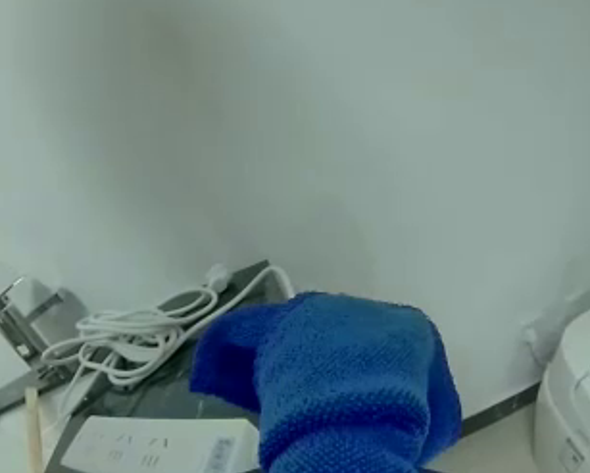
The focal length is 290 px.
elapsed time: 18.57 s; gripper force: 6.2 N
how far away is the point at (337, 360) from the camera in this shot The point at (337, 360) sits 2.9 in from the camera.
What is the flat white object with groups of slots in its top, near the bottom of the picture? A power strip
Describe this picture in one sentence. A blue cloth is bunched up in front of a dark surface that holds a coiled white cable and a white power strip, with a plain pale wall behind.
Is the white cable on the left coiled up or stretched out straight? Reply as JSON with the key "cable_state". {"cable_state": "coiled up"}
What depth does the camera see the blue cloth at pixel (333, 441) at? The distance from the camera to the blue cloth at pixel (333, 441) is 2.2 in.
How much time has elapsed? The elapsed time is 18.57 s.
